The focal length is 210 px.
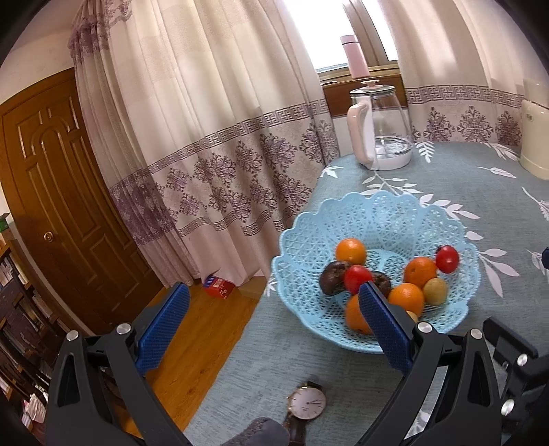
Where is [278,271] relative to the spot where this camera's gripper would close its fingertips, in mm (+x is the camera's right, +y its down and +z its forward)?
(6, 10, 67)

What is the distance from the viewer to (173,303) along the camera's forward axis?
0.287 ft

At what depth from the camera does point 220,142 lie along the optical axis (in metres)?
0.722

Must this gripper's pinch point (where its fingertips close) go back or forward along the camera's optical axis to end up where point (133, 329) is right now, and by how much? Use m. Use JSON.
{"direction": "back", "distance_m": 0.070}

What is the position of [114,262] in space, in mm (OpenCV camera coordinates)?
(-1195, 282, 1250)

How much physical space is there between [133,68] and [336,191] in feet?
3.893

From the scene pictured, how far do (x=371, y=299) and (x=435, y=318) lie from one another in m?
0.114

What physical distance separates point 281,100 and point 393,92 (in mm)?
360

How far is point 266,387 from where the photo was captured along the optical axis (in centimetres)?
15.4

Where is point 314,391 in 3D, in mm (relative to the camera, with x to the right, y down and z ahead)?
(34, 137, 131)

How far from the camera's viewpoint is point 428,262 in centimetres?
16.8

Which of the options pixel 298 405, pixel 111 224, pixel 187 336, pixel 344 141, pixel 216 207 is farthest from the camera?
pixel 111 224

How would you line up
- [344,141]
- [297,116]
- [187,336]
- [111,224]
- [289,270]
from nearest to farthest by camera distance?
[289,270] < [297,116] < [344,141] < [187,336] < [111,224]

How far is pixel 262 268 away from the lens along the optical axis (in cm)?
101.0

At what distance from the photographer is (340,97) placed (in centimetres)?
57.0

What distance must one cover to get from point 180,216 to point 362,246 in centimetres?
108.4

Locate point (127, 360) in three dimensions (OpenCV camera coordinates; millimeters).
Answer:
(-47, 44, 46)

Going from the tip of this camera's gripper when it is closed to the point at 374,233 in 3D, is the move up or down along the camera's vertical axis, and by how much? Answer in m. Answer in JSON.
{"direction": "up", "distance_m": 0.023}

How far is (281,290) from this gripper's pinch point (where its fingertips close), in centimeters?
5.0

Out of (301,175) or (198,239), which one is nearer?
(301,175)

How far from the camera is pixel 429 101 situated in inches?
16.47

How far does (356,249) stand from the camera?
8.71 inches

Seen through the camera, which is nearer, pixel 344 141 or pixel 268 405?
pixel 268 405

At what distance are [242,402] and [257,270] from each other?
108.1cm

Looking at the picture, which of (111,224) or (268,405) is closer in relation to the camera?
(268,405)

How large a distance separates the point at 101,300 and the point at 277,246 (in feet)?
4.559

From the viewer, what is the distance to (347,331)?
0.161 m
